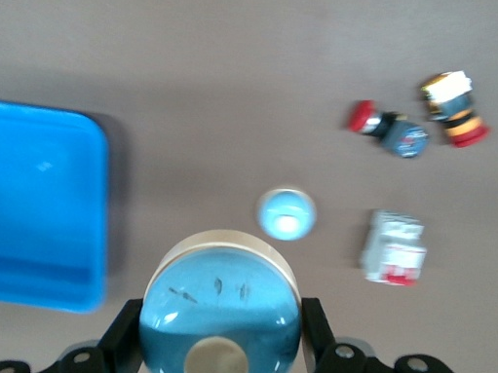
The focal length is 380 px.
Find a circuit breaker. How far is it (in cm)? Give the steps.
Location: (394, 248)
Edges: (385, 283), (404, 215)
Size in pixels = sqrt((404 - 385)**2 + (283 - 215)**2) = 71 px
Real size ~ 7.9 cm
Depth = focal length * real size / size in pixels = 380 * 7.9 / 71 = 42.3 cm
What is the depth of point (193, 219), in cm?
47.6
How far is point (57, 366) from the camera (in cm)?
10.8
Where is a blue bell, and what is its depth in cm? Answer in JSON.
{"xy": [220, 331], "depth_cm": 11.8}
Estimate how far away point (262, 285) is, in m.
0.125
